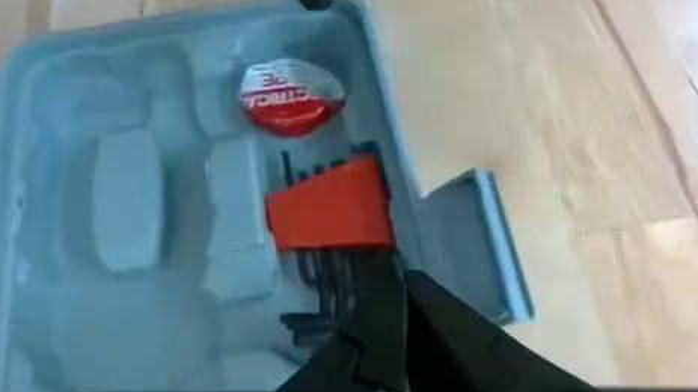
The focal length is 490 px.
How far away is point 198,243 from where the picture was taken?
13.7 centimetres

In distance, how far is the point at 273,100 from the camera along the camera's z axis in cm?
15.6

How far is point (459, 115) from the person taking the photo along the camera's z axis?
175mm

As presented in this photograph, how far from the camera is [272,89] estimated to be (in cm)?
15.8

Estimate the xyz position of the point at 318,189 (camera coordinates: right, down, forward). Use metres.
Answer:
(-0.008, -0.002, 0.137)

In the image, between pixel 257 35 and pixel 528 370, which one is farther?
pixel 257 35

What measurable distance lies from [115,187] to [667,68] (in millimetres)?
194

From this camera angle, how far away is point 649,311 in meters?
0.144

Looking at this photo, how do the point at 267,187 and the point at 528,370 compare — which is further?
the point at 267,187

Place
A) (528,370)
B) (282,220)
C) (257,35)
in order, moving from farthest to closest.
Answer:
(257,35)
(282,220)
(528,370)

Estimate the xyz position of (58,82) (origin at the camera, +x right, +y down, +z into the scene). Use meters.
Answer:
(-0.090, -0.035, 0.154)

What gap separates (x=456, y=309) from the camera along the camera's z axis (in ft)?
0.274

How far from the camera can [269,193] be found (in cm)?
13.9

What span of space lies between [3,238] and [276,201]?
0.236ft

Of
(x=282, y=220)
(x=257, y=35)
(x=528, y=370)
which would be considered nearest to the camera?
(x=528, y=370)

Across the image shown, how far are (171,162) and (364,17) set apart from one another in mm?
76

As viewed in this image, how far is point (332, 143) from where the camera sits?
0.506ft

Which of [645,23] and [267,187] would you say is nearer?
[267,187]

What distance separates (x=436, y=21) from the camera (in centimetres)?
19.3

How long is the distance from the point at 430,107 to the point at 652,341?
0.102 meters

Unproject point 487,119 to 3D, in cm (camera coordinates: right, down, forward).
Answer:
(4.9, -2.7, 17.4)

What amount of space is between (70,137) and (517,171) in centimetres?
14.3

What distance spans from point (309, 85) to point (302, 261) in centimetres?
5.9
